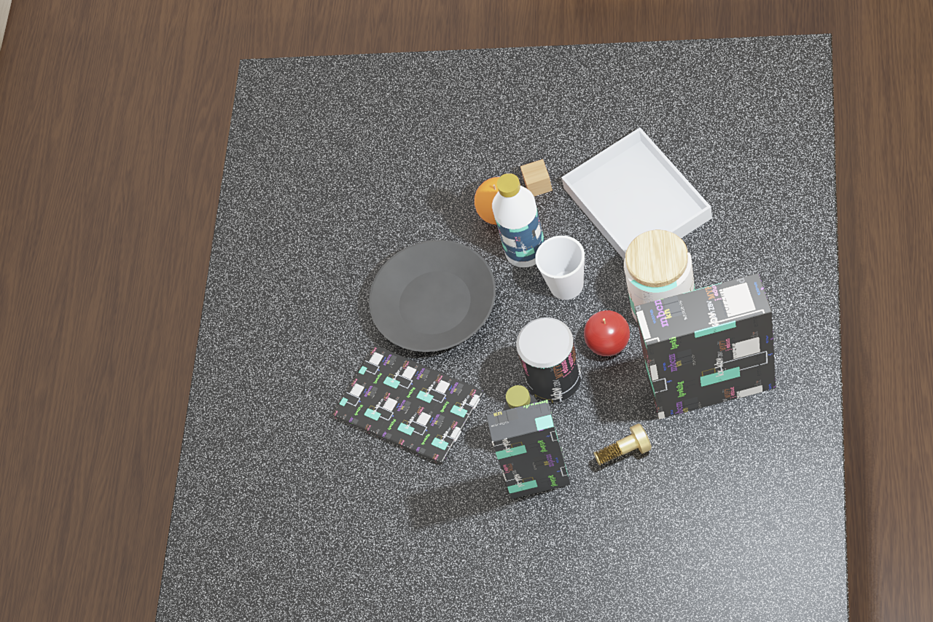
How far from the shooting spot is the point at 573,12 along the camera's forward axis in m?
3.681

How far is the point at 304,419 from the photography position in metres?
2.658

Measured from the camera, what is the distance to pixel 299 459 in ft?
8.626

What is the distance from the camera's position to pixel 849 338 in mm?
3255

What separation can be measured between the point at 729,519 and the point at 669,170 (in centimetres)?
53.4

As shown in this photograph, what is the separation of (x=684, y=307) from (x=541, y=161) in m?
0.440

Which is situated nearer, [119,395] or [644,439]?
[644,439]

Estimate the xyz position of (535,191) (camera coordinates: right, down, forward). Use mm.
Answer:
(98, -169, 2766)

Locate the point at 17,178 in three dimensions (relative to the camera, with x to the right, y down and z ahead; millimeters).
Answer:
(-852, -252, 3702)

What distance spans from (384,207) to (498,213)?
0.247 m

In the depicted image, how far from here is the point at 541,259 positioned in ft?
8.689

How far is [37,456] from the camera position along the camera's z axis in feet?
11.141

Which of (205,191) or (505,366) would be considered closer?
(505,366)

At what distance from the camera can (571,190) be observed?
8.998 feet

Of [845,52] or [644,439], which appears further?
[845,52]

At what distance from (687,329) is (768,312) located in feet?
0.330

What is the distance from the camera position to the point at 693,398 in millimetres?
2540
